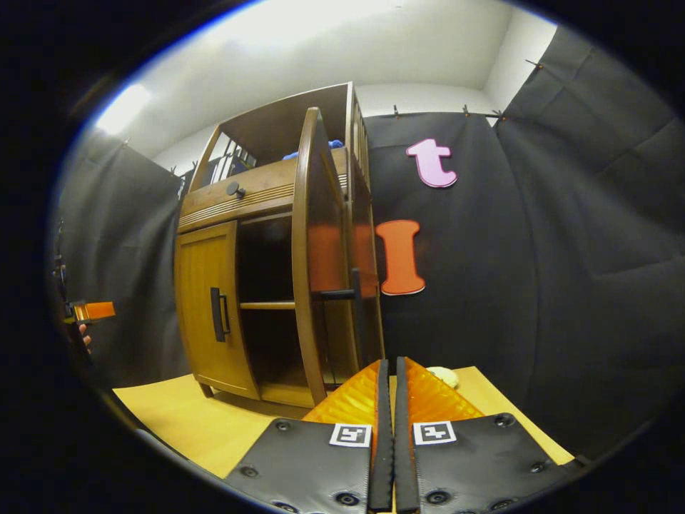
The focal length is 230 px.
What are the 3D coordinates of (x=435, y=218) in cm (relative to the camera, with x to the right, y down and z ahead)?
(37.8, -18.6, 87.5)

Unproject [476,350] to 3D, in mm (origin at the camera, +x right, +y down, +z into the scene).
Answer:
(523, 437, 737)

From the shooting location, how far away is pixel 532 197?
2.322 ft

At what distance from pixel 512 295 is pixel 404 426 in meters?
0.930

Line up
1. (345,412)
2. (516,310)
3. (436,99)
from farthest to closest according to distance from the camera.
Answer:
(436,99)
(516,310)
(345,412)

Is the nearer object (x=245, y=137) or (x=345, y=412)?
(x=345, y=412)

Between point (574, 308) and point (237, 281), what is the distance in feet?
3.675

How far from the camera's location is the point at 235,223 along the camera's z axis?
1.787ft

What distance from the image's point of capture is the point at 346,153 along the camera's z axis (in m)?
0.510

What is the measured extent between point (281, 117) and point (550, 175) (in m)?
1.193

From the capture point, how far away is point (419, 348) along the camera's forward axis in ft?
2.687

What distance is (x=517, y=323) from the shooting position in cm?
68.5

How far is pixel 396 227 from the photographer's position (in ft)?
2.979

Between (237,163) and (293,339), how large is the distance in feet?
2.572

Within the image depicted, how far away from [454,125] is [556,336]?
126.4 centimetres

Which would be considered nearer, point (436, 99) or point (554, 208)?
point (554, 208)

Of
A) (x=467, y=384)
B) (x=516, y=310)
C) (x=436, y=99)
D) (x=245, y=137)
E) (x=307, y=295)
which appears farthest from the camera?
(x=436, y=99)

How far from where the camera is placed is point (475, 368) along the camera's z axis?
66.7cm

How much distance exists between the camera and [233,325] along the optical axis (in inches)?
19.96

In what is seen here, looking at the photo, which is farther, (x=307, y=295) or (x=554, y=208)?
(x=554, y=208)

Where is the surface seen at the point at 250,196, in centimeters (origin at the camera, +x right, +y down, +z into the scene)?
(-24.7, -17.6, 54.9)

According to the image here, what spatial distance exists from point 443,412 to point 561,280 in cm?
93.5

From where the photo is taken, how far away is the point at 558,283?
23.01 inches
